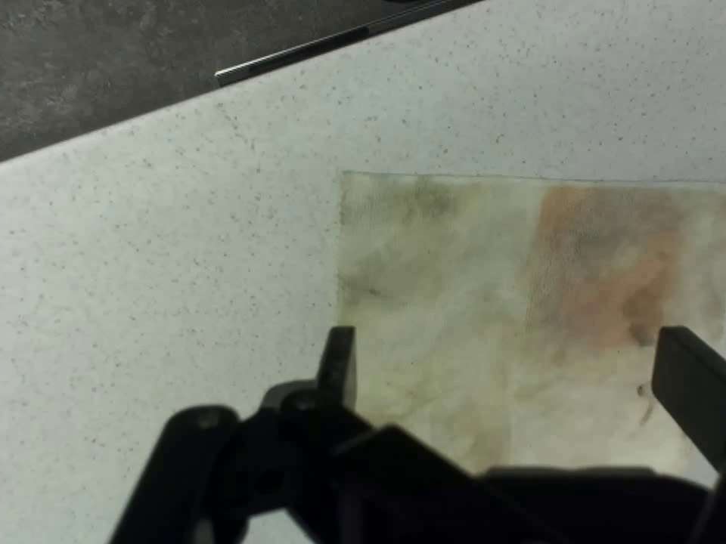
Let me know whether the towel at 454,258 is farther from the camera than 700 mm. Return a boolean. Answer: false
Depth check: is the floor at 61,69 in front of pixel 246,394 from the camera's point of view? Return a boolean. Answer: false
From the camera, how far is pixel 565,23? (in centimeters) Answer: 30.1 cm from the camera.
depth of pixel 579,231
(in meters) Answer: About 0.347 m from the camera.
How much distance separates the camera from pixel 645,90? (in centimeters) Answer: Approximately 32.1 cm.
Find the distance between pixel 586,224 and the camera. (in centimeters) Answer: Looks like 34.6 cm.
